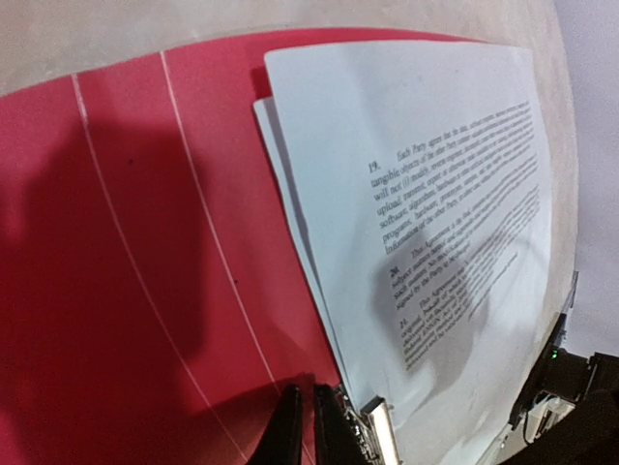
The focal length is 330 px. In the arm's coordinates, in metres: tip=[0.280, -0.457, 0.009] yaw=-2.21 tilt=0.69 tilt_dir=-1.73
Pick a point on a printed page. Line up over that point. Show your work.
Printed page: pixel (416, 139)
Spot straight below the gripper: (301, 393)
Error right in the image ≈ 0.046 m
Error up in the image ≈ 0.082 m
Image right, in the arm's axes = (cos(yaw), sin(yaw)) = (cos(-2.21), sin(-2.21)) = (-0.597, -0.803)
Image up, in the arm's axes = (-sin(yaw), cos(yaw)) = (0.803, -0.597)
Move = error right * image right + error up * image up = 0.046 * (-0.597, -0.803) + 0.082 * (0.803, -0.597) = (0.038, -0.086) m
Goal = tip + move = (0.280, -0.457) + (0.038, -0.086) = (0.318, -0.543) m
Distance to move = sqrt(0.038^2 + (-0.086)^2) = 0.094 m
Lined up already (within 0.02 m)? 0.094 >= 0.02, so no
